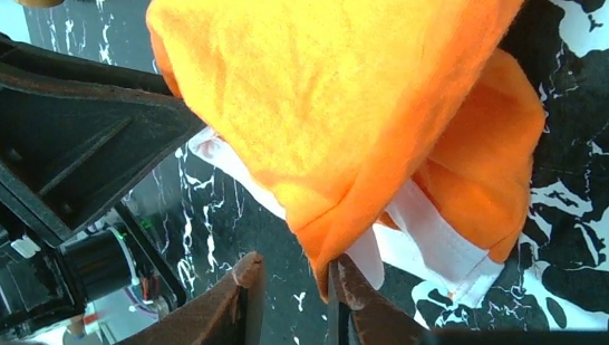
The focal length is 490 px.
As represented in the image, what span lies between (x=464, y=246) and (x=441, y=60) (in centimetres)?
6.2

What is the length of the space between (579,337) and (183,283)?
0.414 meters

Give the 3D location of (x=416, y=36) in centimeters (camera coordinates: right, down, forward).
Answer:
(2.6, -3.1, 11.3)

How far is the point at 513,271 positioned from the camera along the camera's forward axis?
0.150m

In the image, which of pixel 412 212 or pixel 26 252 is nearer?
pixel 412 212

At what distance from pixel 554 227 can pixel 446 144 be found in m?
0.039

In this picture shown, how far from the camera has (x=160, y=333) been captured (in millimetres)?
82

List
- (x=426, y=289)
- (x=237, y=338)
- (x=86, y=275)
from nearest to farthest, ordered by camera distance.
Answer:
(x=237, y=338) → (x=426, y=289) → (x=86, y=275)

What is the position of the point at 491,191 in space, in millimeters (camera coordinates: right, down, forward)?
(53, 6, 136)

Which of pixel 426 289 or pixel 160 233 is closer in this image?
pixel 426 289

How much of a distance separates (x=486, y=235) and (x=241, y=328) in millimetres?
79

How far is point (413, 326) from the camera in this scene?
0.084 meters

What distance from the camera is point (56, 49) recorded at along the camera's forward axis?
508 mm

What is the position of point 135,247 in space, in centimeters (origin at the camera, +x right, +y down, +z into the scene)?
(-16.6, 7.4, 47.6)

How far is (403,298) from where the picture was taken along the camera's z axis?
0.642 feet

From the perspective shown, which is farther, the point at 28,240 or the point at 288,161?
the point at 28,240

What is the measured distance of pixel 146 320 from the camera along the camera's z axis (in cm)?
57.8

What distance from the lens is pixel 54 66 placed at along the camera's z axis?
0.687 ft

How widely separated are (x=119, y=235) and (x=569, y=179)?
0.441m

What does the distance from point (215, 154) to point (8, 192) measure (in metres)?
0.111

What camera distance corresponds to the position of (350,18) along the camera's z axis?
12.3 cm

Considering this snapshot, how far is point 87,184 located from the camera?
209 mm

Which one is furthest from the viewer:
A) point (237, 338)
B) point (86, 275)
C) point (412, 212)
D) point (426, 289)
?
point (86, 275)
